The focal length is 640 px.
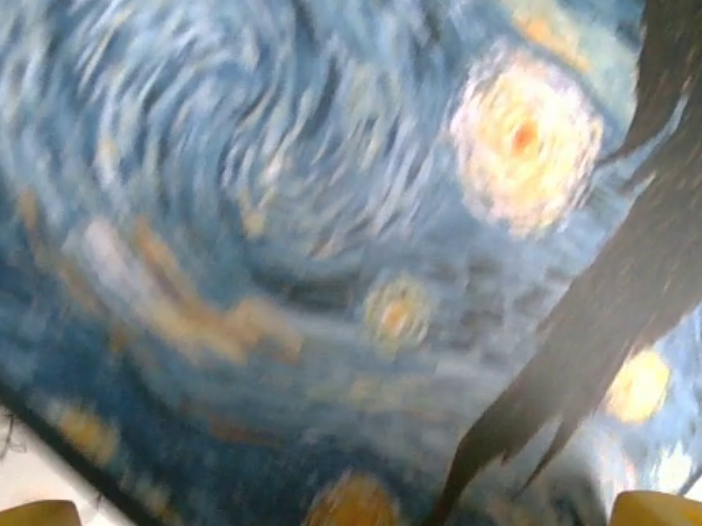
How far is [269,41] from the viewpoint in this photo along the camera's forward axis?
0.244ft

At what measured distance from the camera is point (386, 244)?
80mm

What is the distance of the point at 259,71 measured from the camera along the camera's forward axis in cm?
7.4

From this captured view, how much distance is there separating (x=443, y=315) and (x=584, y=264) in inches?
0.92

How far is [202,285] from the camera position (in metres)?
0.073

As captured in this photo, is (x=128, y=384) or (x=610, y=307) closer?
(x=128, y=384)

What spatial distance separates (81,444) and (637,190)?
0.269 feet

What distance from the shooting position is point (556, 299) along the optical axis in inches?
3.57

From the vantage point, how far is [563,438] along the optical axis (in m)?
0.092

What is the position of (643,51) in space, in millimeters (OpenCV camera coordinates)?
(42, -30, 93)

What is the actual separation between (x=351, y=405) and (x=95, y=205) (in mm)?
39

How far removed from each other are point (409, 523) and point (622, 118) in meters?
0.064

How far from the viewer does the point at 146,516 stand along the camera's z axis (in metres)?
0.072

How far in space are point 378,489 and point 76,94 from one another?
59 mm

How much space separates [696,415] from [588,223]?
3.7 centimetres

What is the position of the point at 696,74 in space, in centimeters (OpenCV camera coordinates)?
(5.1, -2.8, 9.7)

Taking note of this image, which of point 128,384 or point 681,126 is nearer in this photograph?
point 128,384

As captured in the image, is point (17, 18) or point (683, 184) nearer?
point (17, 18)

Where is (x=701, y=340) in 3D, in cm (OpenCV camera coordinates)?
(5.4, 1.2, 9.9)

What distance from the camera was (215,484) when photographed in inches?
2.93

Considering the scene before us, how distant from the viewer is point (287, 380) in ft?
0.253
